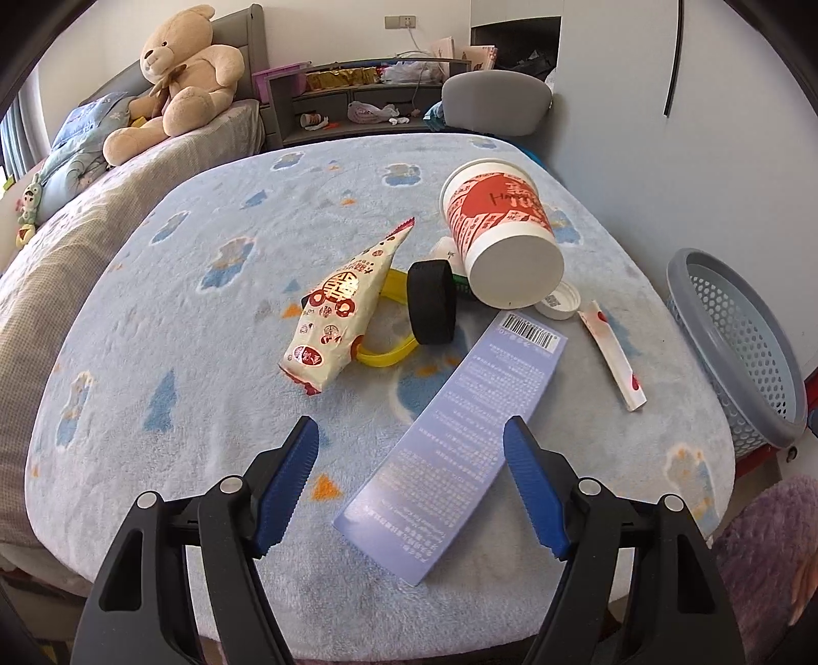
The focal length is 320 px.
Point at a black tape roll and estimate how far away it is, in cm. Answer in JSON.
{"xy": [432, 302], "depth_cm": 15.7}
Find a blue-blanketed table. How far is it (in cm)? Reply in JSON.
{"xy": [205, 317], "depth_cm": 22.0}
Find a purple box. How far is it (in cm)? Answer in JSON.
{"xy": [460, 435], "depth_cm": 13.2}
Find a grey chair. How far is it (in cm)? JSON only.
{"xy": [496, 103], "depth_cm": 69.1}
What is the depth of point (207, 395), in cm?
17.7
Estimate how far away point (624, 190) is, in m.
0.558
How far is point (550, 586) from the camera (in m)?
0.111
